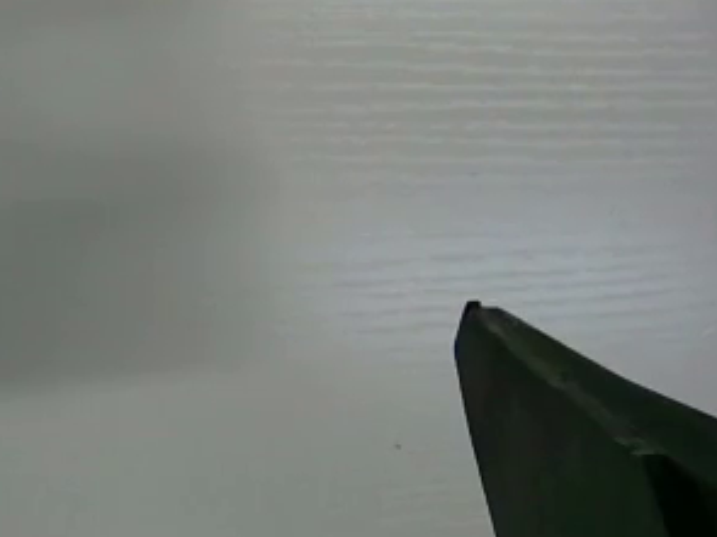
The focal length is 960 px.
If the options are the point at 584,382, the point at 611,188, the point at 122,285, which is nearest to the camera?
the point at 584,382

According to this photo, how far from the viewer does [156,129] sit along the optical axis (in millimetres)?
213

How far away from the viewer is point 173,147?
21.6 centimetres

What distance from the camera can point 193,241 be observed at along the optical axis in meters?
0.226

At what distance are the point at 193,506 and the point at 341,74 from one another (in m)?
0.122

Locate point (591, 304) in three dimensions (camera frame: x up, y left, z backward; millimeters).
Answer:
(-9, -60, -262)

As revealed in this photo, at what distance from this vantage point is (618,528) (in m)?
0.096

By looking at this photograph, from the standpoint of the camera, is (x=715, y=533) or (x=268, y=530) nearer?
(x=715, y=533)

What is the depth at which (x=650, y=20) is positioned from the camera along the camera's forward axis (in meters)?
0.234

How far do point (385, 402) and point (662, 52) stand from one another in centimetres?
11.2

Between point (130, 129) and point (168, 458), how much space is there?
0.292ft

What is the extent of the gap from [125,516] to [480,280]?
112 millimetres

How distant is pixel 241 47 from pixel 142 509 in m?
0.125

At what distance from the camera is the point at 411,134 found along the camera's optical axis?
23.0cm

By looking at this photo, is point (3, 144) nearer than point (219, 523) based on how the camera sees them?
Yes

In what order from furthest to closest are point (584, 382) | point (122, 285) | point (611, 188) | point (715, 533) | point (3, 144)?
point (611, 188)
point (122, 285)
point (3, 144)
point (584, 382)
point (715, 533)

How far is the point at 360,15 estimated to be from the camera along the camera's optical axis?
215 mm

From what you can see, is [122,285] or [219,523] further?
[219,523]

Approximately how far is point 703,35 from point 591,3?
0.102ft

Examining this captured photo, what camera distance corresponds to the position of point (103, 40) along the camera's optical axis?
0.663 feet

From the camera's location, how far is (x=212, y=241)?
22.8 cm

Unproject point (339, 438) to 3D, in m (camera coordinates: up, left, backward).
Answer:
(-0.045, 0.006, -0.259)

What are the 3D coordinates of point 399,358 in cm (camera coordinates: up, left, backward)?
(-2.3, -1.0, -25.4)
